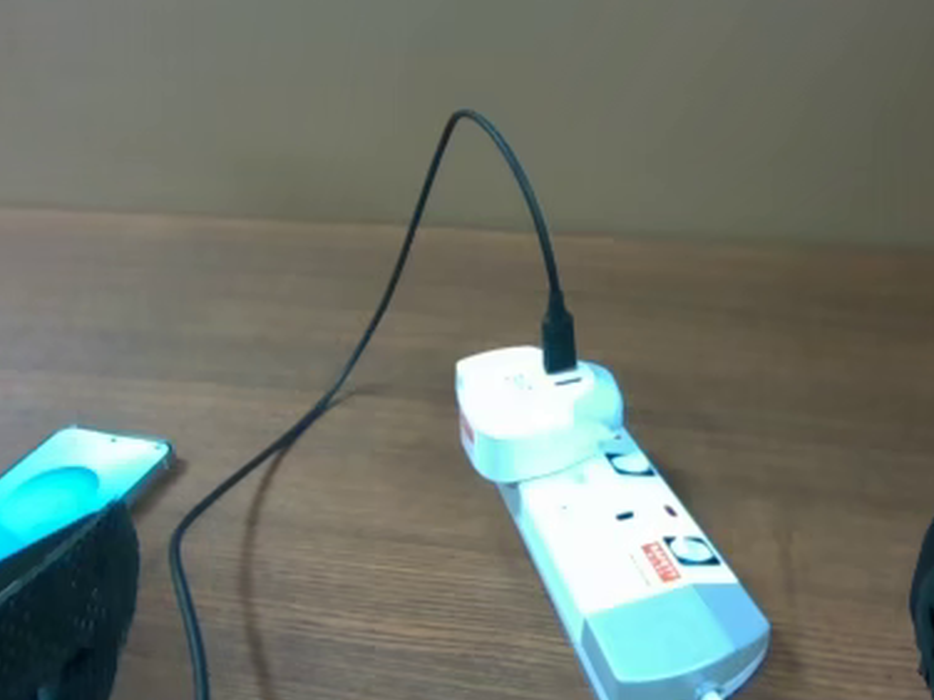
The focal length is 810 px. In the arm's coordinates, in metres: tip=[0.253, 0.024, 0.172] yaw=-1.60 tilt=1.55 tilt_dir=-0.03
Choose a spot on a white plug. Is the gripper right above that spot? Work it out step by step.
White plug: pixel (542, 418)
Spot straight below the gripper: below the picture
Gap right in the picture ≈ 0.006 m
Gap up in the picture ≈ 0.207 m
Picture right, in the arm's axes = (cos(yaw), sin(yaw)) = (cos(-1.60), sin(-1.60)) = (-0.029, -1.000)
Picture up, in the arm's axes = (-sin(yaw), cos(yaw)) = (1.000, -0.029)
Move = gap right · picture right + gap up · picture up = 0.006 · (-0.029, -1.000) + 0.207 · (1.000, -0.029) = (0.207, -0.012) m
Goal = tip + move = (0.253, 0.024) + (0.207, -0.012) = (0.460, 0.012) m
Length of the move = √(0.207² + (-0.012)²) = 0.207 m
Lined up (within 0.02 m)? 0.207 ≥ 0.02, so no
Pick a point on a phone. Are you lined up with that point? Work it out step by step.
Phone: pixel (90, 467)
Spot straight below the gripper: below the picture
Gap right in the picture ≈ -0.207 m
Gap up in the picture ≈ 0.227 m
Picture right, in the arm's axes = (cos(yaw), sin(yaw)) = (cos(-1.60), sin(-1.60)) = (-0.029, -1.000)
Picture up, in the arm's axes = (-sin(yaw), cos(yaw)) = (1.000, -0.029)
Move = gap right · picture right + gap up · picture up = -0.207 · (-0.029, -1.000) + 0.227 · (1.000, -0.029) = (0.233, 0.200) m
Goal = tip + move = (0.253, 0.024) + (0.233, 0.200) = (0.486, 0.224) m
Length of the move = √(0.233² + 0.200²) = 0.307 m
Lined up (within 0.02 m)? 0.307 ≥ 0.02, so no
